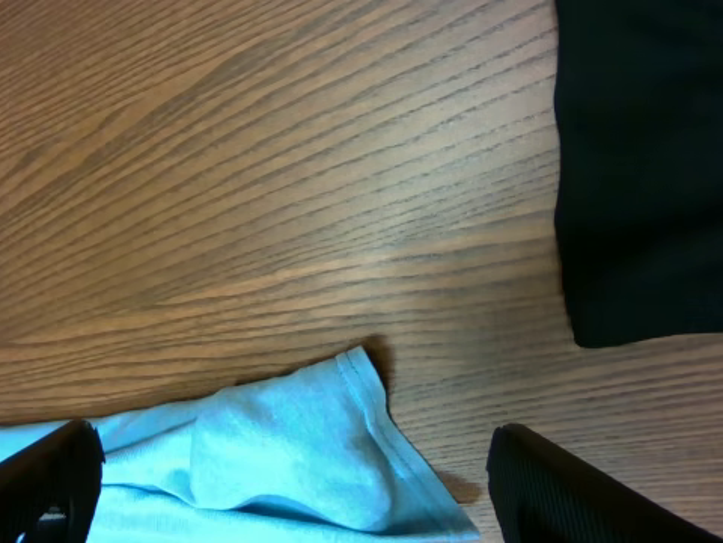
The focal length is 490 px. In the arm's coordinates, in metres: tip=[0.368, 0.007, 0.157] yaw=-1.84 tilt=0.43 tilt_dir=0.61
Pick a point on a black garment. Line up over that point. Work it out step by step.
Black garment: pixel (668, 80)
Spot straight below the gripper: (403, 289)
Error right in the image ≈ 0.103 m
Error up in the image ≈ 0.095 m
Image right, in the arm's axes = (cos(yaw), sin(yaw)) = (cos(-1.84), sin(-1.84)) = (-0.266, -0.964)
Image up, in the arm's axes = (-sin(yaw), cos(yaw)) = (0.964, -0.266)
Move = error right * image right + error up * image up = 0.103 * (-0.266, -0.964) + 0.095 * (0.964, -0.266) = (0.064, -0.125) m
Target = tip + move = (0.368, 0.007) + (0.064, -0.125) = (0.432, -0.118) m
Distance to move = sqrt(0.064^2 + (-0.125)^2) = 0.140 m
Lined up to begin with (within 0.02 m)? 0.140 >= 0.02, so no
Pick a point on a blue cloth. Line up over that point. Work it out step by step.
Blue cloth: pixel (279, 460)
Spot straight below the gripper: (403, 289)
Error right in the image ≈ -0.057 m
Error up in the image ≈ -0.088 m
Image right, in the arm's axes = (cos(yaw), sin(yaw)) = (cos(-1.84), sin(-1.84)) = (-0.266, -0.964)
Image up, in the arm's axes = (-sin(yaw), cos(yaw)) = (0.964, -0.266)
Move = error right * image right + error up * image up = -0.057 * (-0.266, -0.964) + (-0.088) * (0.964, -0.266) = (-0.070, 0.078) m
Target = tip + move = (0.368, 0.007) + (-0.070, 0.078) = (0.298, 0.085) m
Distance to move = sqrt((-0.070)^2 + 0.078^2) = 0.105 m
Lined up to begin with (within 0.02 m)? 0.105 >= 0.02, so no
